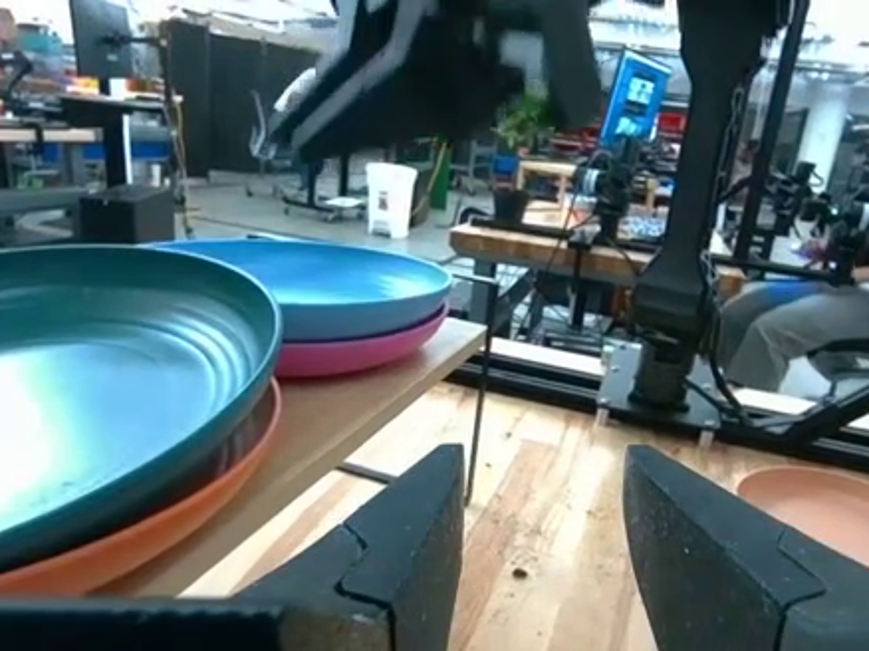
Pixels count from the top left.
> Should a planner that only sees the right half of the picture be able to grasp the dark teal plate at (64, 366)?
No
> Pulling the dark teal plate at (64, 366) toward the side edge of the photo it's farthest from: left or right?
Right
